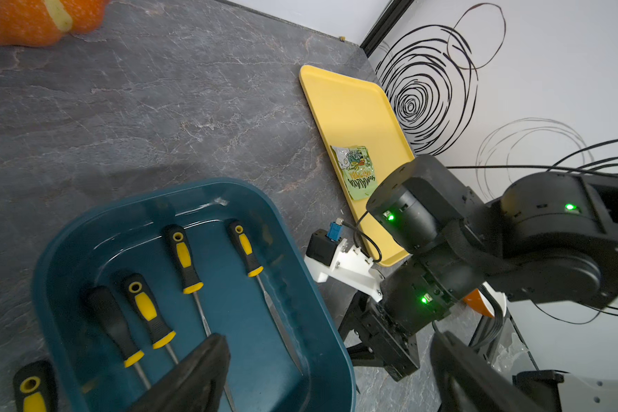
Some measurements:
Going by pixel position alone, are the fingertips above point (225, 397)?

Yes

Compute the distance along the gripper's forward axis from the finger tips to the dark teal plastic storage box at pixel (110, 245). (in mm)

About 97 millimeters

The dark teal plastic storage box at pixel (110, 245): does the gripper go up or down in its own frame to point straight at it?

Down

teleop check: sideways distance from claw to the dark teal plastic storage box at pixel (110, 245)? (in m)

Left: 0.180 meters

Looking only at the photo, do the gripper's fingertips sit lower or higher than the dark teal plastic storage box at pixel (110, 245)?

Lower

